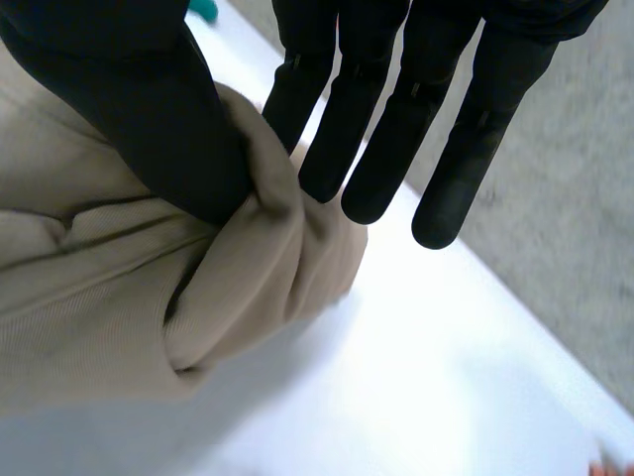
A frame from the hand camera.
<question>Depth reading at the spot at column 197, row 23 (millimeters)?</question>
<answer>537 millimeters</answer>
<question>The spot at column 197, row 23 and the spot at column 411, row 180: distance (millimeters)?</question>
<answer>385 millimeters</answer>
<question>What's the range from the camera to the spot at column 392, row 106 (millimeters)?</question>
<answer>137 millimeters</answer>
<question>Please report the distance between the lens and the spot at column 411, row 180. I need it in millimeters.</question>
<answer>612 millimeters</answer>
